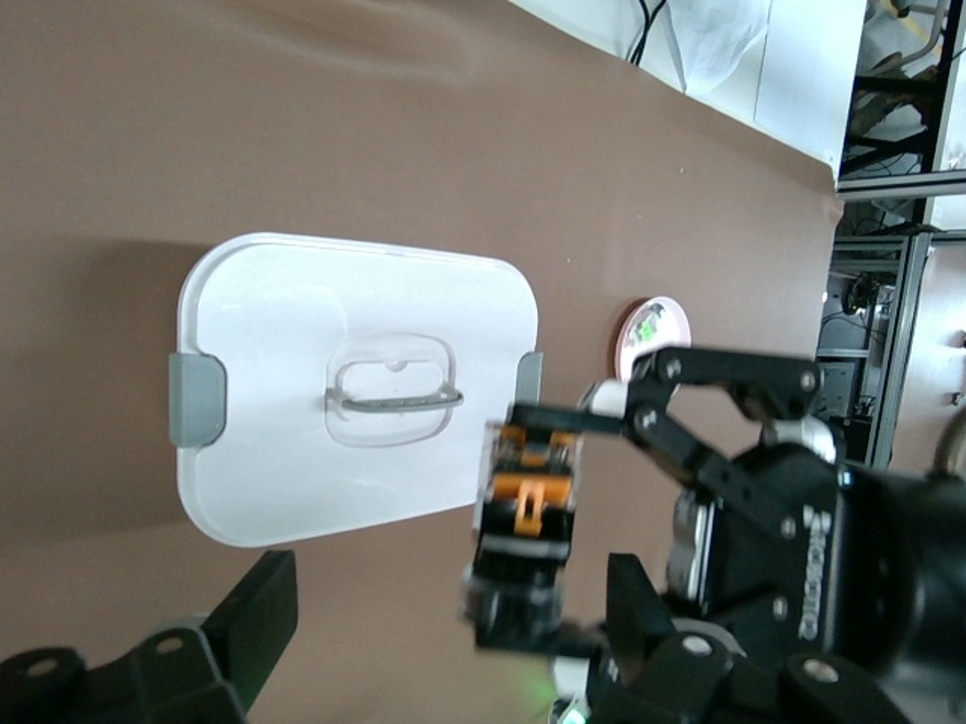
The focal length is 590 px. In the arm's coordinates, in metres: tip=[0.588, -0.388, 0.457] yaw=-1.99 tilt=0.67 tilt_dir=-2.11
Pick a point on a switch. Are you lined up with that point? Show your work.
Switch: at (526, 522)
Where the gripper would land if it went straight down: (199, 407)
Error right in the picture ≈ 0.035 m
Error up in the picture ≈ 0.008 m, after correcting for the viewing angle (in raw pixels, the point is below the landing spot)
Picture right, in the arm's axes = (cos(yaw), sin(yaw)) = (cos(-1.99), sin(-1.99)) = (-0.407, -0.913)
Picture up, in the arm's axes = (-sin(yaw), cos(yaw)) = (0.913, -0.407)
Move = error right × picture right + error up × picture up = 0.035 × (-0.407, -0.913) + 0.008 × (0.913, -0.407) = (-0.007, -0.035) m
New position = tip + move = (0.588, -0.388) + (-0.007, -0.035) = (0.581, -0.423) m
Distance to move = √((-0.007)² + (-0.035)²) = 0.036 m
Lined up (within 0.02 m)? 0.036 ≥ 0.02, so no
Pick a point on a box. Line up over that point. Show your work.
Box: at (302, 346)
Where the gripper would land if it went straight down: (199, 407)
Error right in the picture ≈ 0.076 m
Error up in the picture ≈ 0.035 m
Picture right, in the arm's axes = (cos(yaw), sin(yaw)) = (cos(-1.99), sin(-1.99)) = (-0.407, -0.913)
Picture up, in the arm's axes = (-sin(yaw), cos(yaw)) = (0.913, -0.407)
Move = error right × picture right + error up × picture up = 0.076 × (-0.407, -0.913) + 0.035 × (0.913, -0.407) = (0.001, -0.084) m
New position = tip + move = (0.588, -0.388) + (0.001, -0.084) = (0.589, -0.472) m
Distance to move = √(0.001² + (-0.084)²) = 0.084 m
Already lined up (within 0.02 m)? 0.084 ≥ 0.02, so no
